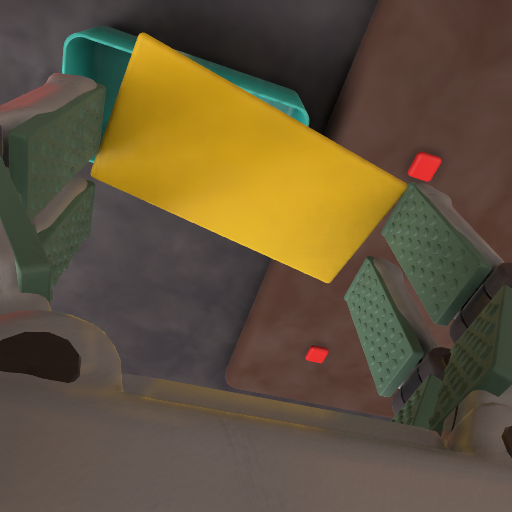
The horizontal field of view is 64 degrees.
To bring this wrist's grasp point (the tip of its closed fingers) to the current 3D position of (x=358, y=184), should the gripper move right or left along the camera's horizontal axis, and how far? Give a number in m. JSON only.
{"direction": "right", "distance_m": 0.036}

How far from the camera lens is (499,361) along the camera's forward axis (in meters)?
0.063

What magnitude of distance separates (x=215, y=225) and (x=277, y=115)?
41 mm

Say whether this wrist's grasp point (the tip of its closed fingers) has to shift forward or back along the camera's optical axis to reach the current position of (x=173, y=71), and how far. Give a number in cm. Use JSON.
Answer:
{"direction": "back", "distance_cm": 2.0}

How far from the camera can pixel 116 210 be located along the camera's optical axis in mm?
325

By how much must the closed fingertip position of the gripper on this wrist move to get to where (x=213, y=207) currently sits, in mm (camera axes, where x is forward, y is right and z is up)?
(3, -10, 4)

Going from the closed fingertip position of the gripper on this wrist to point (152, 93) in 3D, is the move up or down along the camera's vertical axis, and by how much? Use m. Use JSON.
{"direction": "up", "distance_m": 0.033}

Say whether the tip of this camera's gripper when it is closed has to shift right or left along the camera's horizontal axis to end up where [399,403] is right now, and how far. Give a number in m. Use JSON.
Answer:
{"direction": "right", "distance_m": 0.044}

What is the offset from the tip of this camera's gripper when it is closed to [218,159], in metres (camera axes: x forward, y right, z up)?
(-0.006, -0.008, 0.017)

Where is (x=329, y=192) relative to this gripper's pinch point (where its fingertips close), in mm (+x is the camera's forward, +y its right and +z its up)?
(1, 27, 9)

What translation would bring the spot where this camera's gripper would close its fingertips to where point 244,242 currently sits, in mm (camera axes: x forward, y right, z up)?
(11, 0, -7)

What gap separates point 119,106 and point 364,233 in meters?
0.086

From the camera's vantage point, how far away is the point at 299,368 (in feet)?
1.284

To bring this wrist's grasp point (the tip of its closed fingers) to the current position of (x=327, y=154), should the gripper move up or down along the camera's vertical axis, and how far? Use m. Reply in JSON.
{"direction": "up", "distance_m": 0.019}

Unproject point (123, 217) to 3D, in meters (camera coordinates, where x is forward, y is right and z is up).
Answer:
(0.328, -0.107, 0.031)

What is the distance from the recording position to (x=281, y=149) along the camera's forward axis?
12.1 cm

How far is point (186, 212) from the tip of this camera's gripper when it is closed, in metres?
0.019

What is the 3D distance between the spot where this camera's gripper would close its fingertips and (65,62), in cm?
16.4

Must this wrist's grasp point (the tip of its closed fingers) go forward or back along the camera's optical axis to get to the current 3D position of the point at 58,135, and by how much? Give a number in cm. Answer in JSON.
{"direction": "back", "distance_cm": 4.2}

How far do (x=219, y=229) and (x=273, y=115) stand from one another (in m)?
0.041
